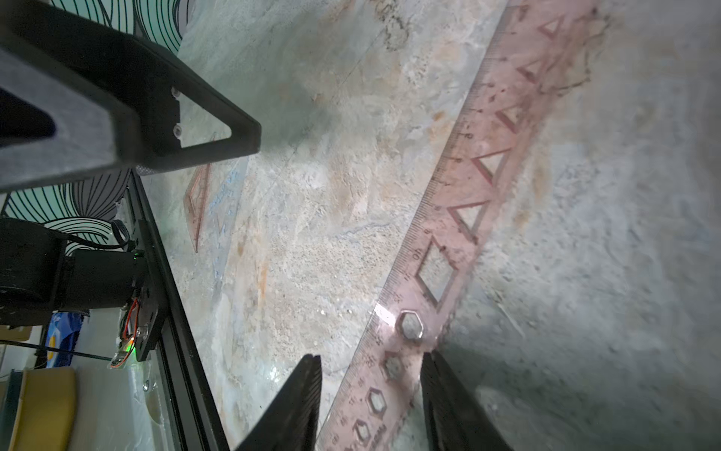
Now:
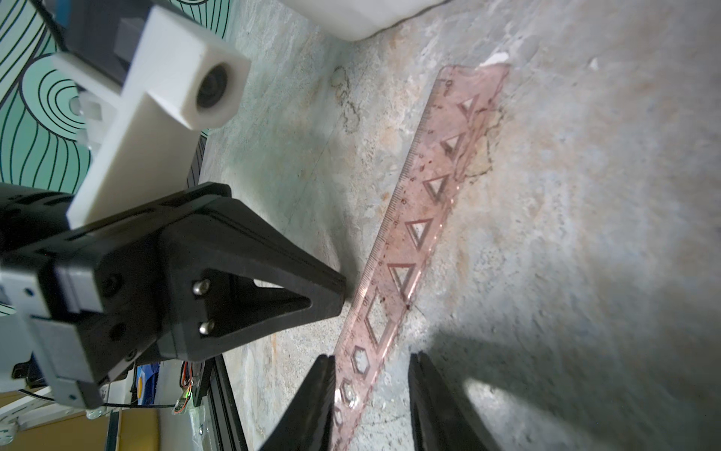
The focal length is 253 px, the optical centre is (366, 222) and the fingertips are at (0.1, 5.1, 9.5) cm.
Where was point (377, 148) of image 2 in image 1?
[431, 65]
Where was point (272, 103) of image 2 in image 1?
[279, 21]
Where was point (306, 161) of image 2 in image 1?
[326, 83]
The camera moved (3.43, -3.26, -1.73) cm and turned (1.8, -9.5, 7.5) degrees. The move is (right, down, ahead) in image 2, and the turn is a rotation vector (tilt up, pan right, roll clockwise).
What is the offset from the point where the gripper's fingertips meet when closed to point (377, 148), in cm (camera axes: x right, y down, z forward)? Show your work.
In image 1: (431, 65)
Lens distortion: small
Corrected for the turn = (431, 65) rotated by (-1.8, 9.5, -7.5) degrees = (454, 58)
Parallax in y = 58 - 148 = -90 px
Pixels from centre = 58 - 222 = -164 px
Depth = (focal length × move down - pixels from centre × move ahead) / parallax = (253 × (-3.26) - (-164) × (-1.73)) / (-90) = (-824.78 - 283.72) / (-90) = -1108.5 / (-90) = 12.3 cm
Right of the camera ≈ 0.5 cm
Down from the camera ≈ -3.3 cm
From the fingertips = (right, down, depth) - fingertips = (0.5, -3.3, 12.3) - (0.1, 5.1, 9.5) = (0.4, -8.4, 2.8) cm
Is that point where the fingertips would close? no
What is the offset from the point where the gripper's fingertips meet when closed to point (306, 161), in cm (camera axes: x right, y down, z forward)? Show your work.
In image 1: (326, 83)
Lens distortion: small
Corrected for the turn = (326, 83) rotated by (-1.8, 9.5, -7.5) degrees = (352, 99)
Parallax in y = 99 - 161 = -62 px
Pixels from centre = 99 - 222 = -123 px
Depth = (focal length × move down - pixels from centre × move ahead) / parallax = (253 × (-3.26) - (-123) × (-1.73)) / (-62) = (-824.78 - 212.79) / (-62) = -1037.57 / (-62) = 16.7 cm
Right of the camera ≈ -4.0 cm
Down from the camera ≈ -3.8 cm
From the fingertips = (right, down, depth) - fingertips = (-4.0, -3.8, 16.7) - (0.1, 5.1, 9.5) = (-4.1, -8.9, 7.2) cm
Is that point where the fingertips would close? no
